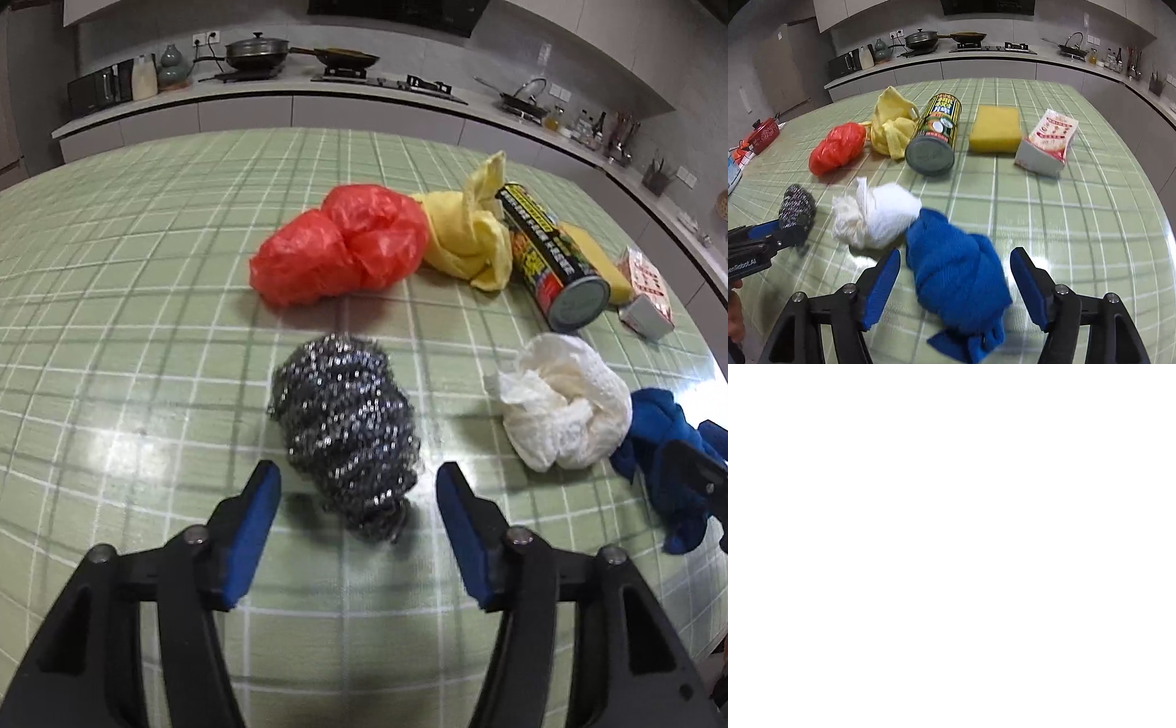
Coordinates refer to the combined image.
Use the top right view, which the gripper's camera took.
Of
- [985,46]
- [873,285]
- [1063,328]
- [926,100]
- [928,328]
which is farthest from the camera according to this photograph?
[985,46]

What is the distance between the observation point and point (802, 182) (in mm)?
249

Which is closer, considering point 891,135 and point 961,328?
point 961,328

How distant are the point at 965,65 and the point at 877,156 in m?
1.44

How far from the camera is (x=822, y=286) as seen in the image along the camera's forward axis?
0.13m

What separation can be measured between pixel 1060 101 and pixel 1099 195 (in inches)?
10.78

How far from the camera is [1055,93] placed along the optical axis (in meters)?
0.38

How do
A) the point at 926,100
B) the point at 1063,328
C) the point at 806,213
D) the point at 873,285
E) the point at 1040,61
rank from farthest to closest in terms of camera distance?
the point at 1040,61, the point at 926,100, the point at 806,213, the point at 873,285, the point at 1063,328

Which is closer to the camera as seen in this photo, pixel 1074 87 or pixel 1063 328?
pixel 1063 328

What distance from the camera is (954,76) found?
143.3 centimetres

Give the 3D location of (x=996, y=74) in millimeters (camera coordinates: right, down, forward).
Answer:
(358, -884, 1362)

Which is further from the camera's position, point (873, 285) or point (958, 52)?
point (958, 52)

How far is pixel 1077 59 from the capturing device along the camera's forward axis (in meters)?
1.27

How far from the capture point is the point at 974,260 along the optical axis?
4.11 inches

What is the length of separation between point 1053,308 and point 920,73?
1739 millimetres

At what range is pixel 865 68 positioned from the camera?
1.53 m

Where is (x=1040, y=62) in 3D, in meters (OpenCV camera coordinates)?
(0.696, -0.978, 1.201)

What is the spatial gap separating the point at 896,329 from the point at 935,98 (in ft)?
0.88

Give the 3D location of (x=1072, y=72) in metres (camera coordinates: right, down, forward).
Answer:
(0.975, -0.936, 1.153)

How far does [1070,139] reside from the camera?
193 millimetres

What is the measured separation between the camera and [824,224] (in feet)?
0.60

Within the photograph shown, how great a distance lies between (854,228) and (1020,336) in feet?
0.50

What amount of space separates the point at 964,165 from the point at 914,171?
5.8 cm
